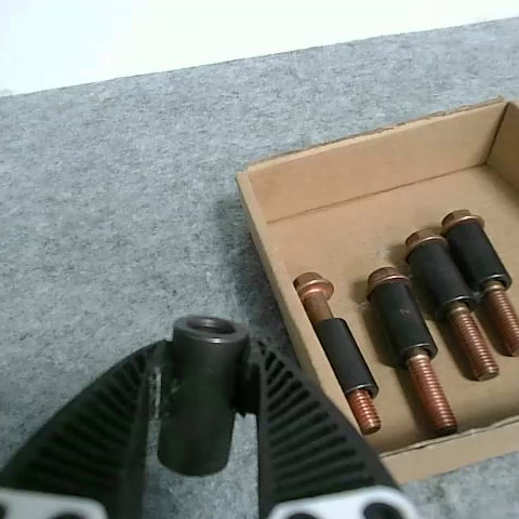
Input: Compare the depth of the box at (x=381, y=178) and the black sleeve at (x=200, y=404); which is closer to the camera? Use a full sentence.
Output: Out of the box at (x=381, y=178) and the black sleeve at (x=200, y=404), closest to the camera is the black sleeve.
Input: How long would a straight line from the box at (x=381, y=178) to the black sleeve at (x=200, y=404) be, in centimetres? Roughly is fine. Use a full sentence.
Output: The segment joining the box at (x=381, y=178) and the black sleeve at (x=200, y=404) has a length of 19 centimetres.
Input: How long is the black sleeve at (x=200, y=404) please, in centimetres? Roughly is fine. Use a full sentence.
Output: At full length, the black sleeve at (x=200, y=404) measures close to 4 centimetres.
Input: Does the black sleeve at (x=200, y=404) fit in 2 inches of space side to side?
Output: Yes
